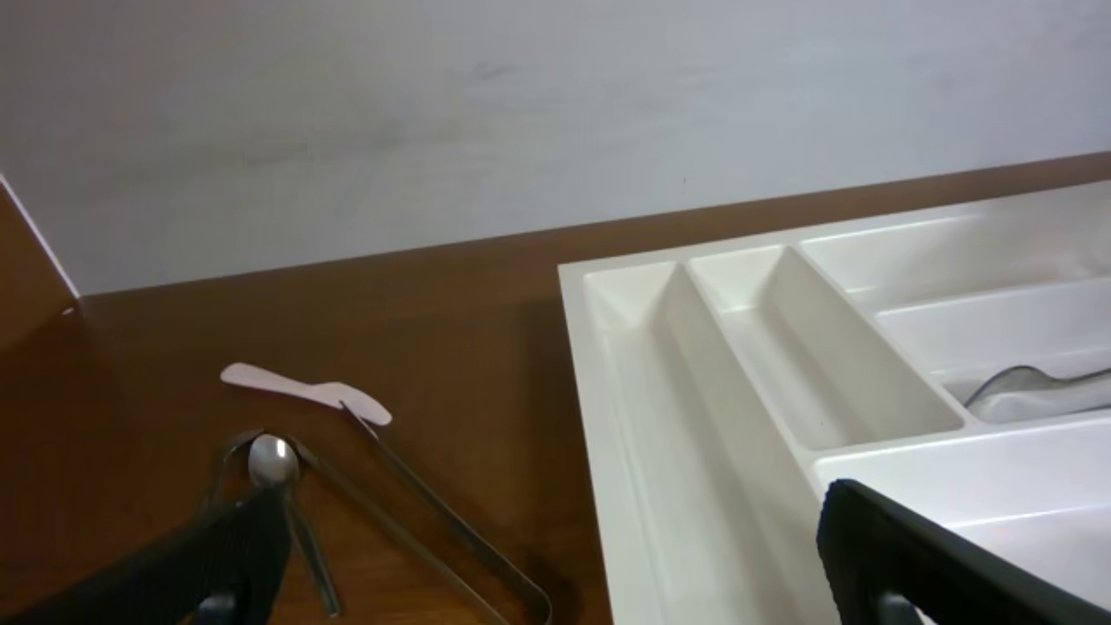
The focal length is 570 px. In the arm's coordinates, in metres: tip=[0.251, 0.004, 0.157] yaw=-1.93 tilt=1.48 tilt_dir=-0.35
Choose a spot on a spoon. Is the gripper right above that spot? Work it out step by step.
Spoon: pixel (271, 459)
Spot straight below the gripper: below the picture
Error right in the picture ≈ -0.196 m
Error up in the picture ≈ 0.183 m
Picture right, in the arm's axes = (cos(yaw), sin(yaw)) = (cos(-1.93), sin(-1.93)) = (-0.352, -0.936)
Picture up, in the arm's axes = (-sin(yaw), cos(yaw)) = (0.936, -0.352)
Move = error right * picture right + error up * picture up = -0.196 * (-0.352, -0.936) + 0.183 * (0.936, -0.352) = (0.240, 0.119) m
Goal = tip + move = (0.251, 0.004) + (0.240, 0.119) = (0.491, 0.123) m
Length of the move = sqrt(0.240^2 + 0.119^2) = 0.268 m
Lined up (within 0.02 m)? 0.268 >= 0.02, so no
